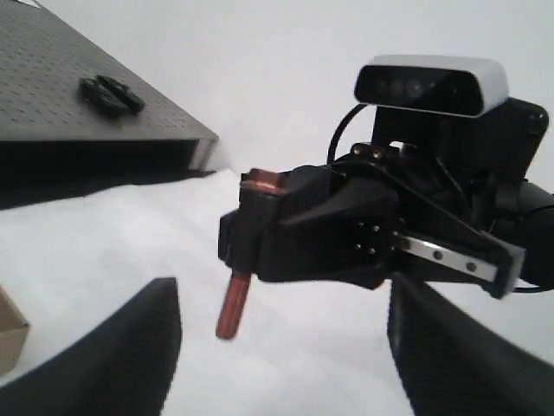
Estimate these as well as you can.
Estimate, in the real 3D scene, the distance from the spot at pixel (48, 124) to the spot at pixel (4, 48). ~10.4 in
What is the distance between the camera and the spot at pixel (254, 140)? ~35.3 in
Which lies at a shorter distance from the camera: the spot at pixel (123, 399) or the spot at pixel (4, 48)? The spot at pixel (123, 399)
Which is closer to the camera if you compare the spot at pixel (283, 77) and the spot at pixel (92, 211)? The spot at pixel (92, 211)
What's the spatial distance between the spot at pixel (32, 100) and the spot at pixel (92, 211)? ~7.7 in
Please tell me the depth of the spot at pixel (32, 100) as seen from the camera. ~24.3 in
Give me the direct distance from the spot at pixel (123, 399) to the spot at pixel (254, 140). ~32.7 in
